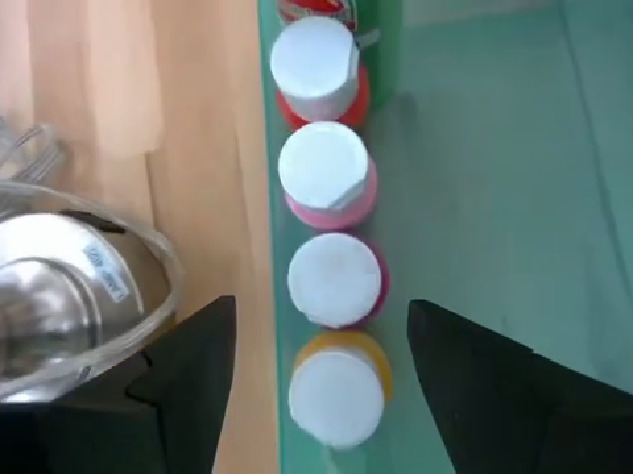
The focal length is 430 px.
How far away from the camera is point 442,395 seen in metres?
0.090

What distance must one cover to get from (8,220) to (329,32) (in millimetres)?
197

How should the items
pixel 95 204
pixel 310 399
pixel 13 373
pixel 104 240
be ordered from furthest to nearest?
pixel 95 204 > pixel 104 240 > pixel 13 373 > pixel 310 399

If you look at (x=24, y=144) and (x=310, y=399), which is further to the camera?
(x=24, y=144)

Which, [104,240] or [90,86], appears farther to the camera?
[90,86]

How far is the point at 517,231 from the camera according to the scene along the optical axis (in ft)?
0.709

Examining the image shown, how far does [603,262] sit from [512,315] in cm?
4.8

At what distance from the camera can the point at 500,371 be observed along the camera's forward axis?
7.1cm

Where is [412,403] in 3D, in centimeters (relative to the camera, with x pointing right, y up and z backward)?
(4.7, -8.3, -21.4)

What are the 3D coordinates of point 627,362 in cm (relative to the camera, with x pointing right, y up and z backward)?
(14.2, -5.8, -20.4)

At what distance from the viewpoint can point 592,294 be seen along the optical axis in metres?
0.209

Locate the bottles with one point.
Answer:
(323,225)

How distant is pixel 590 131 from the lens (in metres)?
0.216

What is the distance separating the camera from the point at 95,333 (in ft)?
0.642

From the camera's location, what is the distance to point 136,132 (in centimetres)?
24.8

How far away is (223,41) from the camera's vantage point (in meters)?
0.246

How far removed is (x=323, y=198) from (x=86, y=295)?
0.143m

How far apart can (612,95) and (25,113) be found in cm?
33.2
